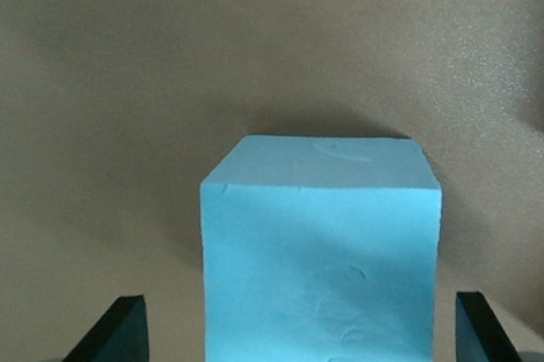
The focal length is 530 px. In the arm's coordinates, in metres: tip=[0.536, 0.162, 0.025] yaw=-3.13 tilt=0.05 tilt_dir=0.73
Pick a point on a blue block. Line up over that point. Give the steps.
Blue block: pixel (318, 266)
Where the gripper would land: (301, 303)
Error right in the picture ≈ 0.007 m
Error up in the picture ≈ 0.027 m
Picture right, in the arm's axes = (cos(yaw), sin(yaw)) = (cos(-3.13), sin(-3.13)) = (-1.000, -0.012)
Picture up, in the arm's axes = (-sin(yaw), cos(yaw)) = (0.012, -1.000)
Move = error right × picture right + error up × picture up = 0.007 × (-1.000, -0.012) + 0.027 × (0.012, -1.000) = (-0.007, -0.027) m
New position = tip + move = (0.536, 0.162) + (-0.007, -0.027) = (0.529, 0.135) m
Length of the move = √((-0.007)² + (-0.027)²) = 0.028 m
Lined up before the move (within 0.02 m)? 0.028 ≥ 0.02, so no
